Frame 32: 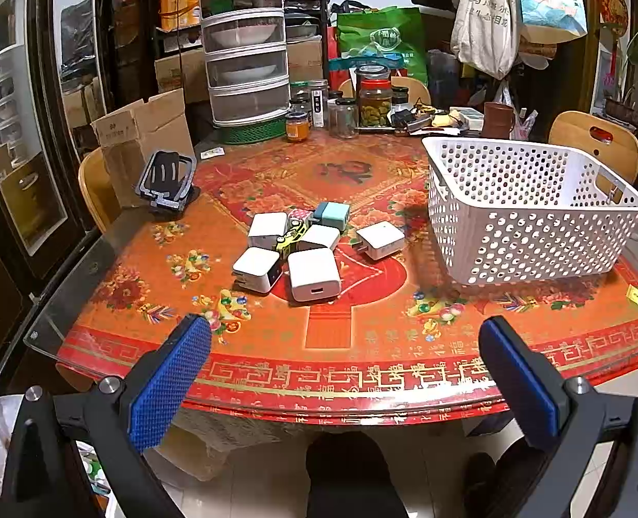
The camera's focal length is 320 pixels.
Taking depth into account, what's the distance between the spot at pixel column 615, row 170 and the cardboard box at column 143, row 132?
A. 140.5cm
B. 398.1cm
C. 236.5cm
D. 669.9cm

A. 140.5cm

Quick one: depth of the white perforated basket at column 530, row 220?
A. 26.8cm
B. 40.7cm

A. 26.8cm

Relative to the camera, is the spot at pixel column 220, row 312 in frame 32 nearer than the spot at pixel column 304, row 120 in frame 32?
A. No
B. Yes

B. Yes

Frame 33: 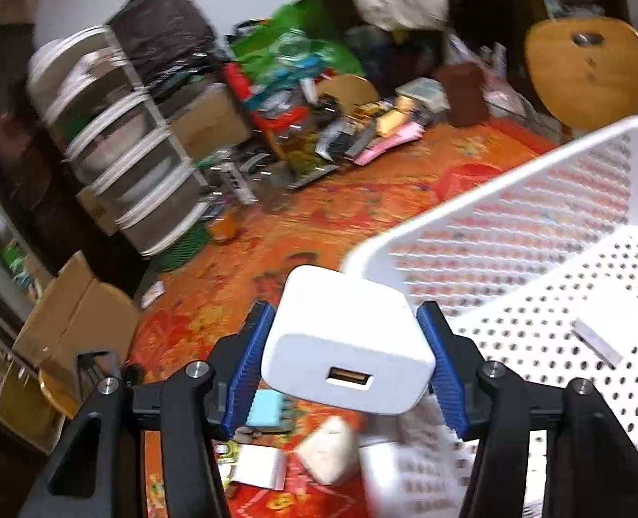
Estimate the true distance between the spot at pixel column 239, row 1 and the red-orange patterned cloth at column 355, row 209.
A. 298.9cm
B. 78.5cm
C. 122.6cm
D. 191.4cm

C. 122.6cm

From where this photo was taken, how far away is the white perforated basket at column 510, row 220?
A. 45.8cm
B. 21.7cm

B. 21.7cm

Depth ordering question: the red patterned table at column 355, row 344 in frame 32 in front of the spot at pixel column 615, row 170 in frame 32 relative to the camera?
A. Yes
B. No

A. Yes

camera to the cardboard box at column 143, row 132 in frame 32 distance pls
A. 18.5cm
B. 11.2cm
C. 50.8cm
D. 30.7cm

C. 50.8cm

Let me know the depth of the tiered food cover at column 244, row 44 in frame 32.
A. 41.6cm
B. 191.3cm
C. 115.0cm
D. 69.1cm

D. 69.1cm

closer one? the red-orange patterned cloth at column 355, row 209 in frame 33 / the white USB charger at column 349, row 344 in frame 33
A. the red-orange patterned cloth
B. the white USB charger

B. the white USB charger

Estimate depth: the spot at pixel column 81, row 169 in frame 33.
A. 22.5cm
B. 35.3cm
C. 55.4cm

C. 55.4cm

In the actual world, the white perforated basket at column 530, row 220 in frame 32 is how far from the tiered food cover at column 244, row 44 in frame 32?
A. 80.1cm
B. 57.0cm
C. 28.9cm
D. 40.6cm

A. 80.1cm

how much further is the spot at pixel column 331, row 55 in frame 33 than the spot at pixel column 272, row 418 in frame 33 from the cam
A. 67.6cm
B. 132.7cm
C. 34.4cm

A. 67.6cm

